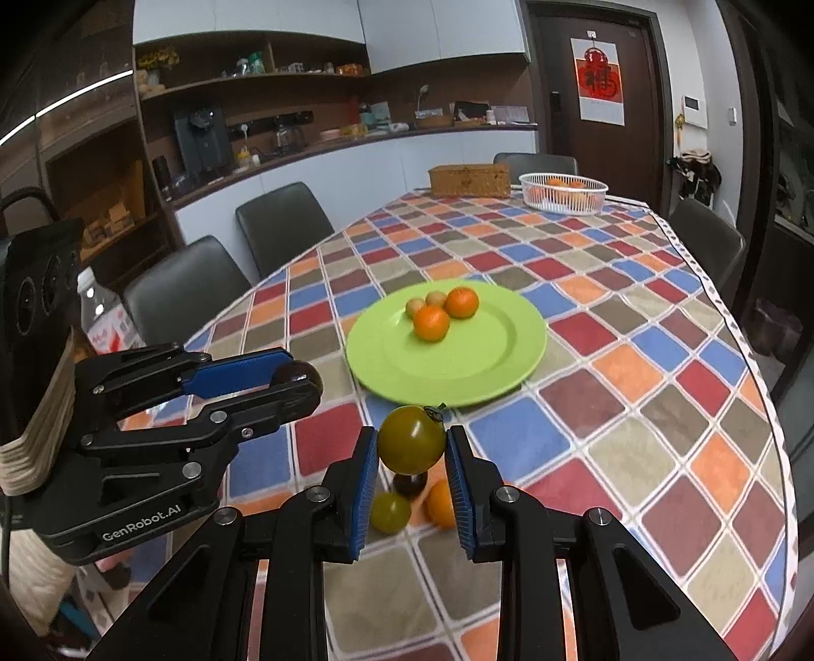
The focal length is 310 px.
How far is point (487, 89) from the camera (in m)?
1.527
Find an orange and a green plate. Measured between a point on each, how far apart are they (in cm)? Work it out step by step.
Orange: pixel (431, 322), depth ≈ 34.0 cm
Green plate: pixel (487, 352), depth ≈ 32.8 cm
Offset across the image ≈ 6.8 cm
Depth offset = 34.0 - 32.8 = 1.2 cm
Straight-line distance = √(offset across the image² + depth offset²) = √(6.8² + 1.2²) = 6.9 cm
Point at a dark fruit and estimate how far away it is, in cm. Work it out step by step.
Pixel: (405, 485)
Opposite edges: (393, 488), (426, 485)
Apparent size = √((426 - 393)² + (488 - 485)²) = 33 px
True size ≈ 2.4 cm
Distance from the camera = focal length × true size / apparent size = 310 × 2.4 / 33 = 22.5 cm
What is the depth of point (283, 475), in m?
0.249
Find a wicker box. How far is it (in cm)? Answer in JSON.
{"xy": [447, 180], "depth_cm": 89.8}
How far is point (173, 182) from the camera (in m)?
0.746
